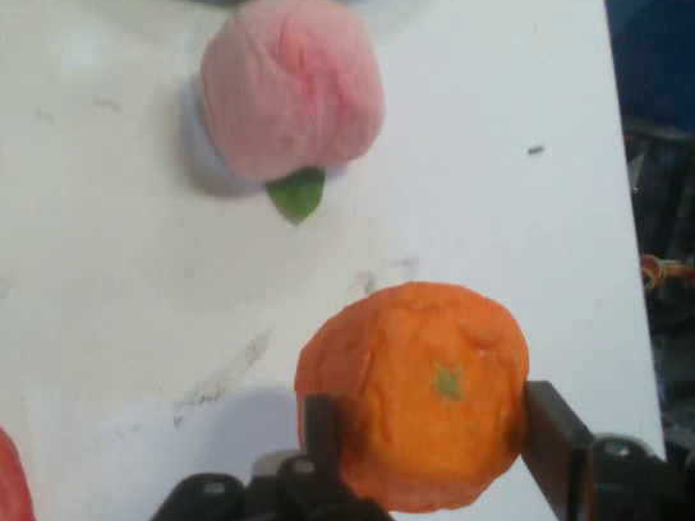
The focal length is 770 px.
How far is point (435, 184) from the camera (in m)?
0.341
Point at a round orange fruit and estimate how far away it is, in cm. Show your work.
Pixel: (420, 363)
Edges: (412, 282), (412, 511)
Size in the image = 511 - 282 = 229 px
Physical size: about 5.4 cm
Distance from the camera = focal length * physical size / size in the image = 770 * 5.4 / 229 = 18.2 cm
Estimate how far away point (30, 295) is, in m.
0.292
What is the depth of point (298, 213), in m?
0.321
